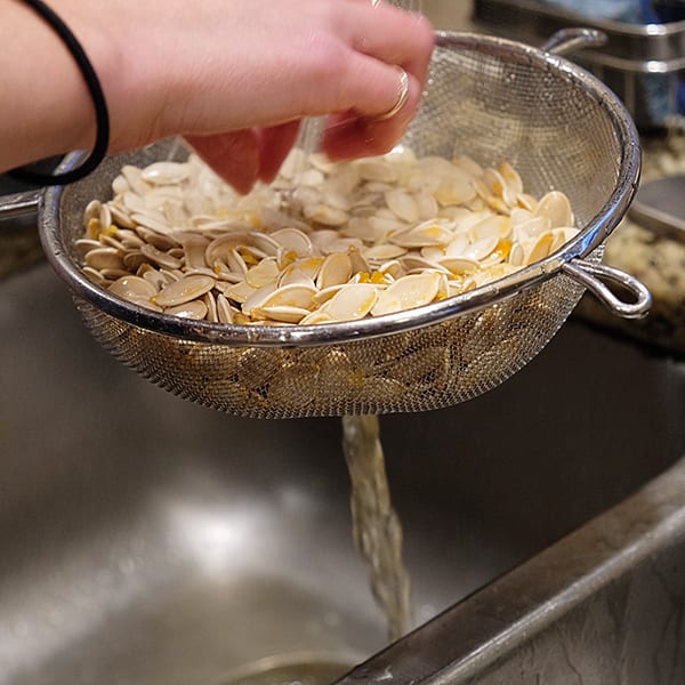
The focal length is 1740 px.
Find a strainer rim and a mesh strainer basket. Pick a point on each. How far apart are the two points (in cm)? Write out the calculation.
Strainer rim: at (395, 319), depth ≈ 54.5 cm
Mesh strainer basket: at (416, 339), depth ≈ 57.8 cm
Offset across the image ≈ 1.0 cm
Depth offset = 57.8 - 54.5 = 3.3 cm
Distance = √(offset across the image² + depth offset²) = √(1.0² + 3.3²) = 3.4 cm
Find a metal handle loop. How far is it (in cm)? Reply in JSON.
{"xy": [604, 292], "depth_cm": 55.0}
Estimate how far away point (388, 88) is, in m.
0.573
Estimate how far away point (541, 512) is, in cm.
81.0
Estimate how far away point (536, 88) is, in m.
0.706
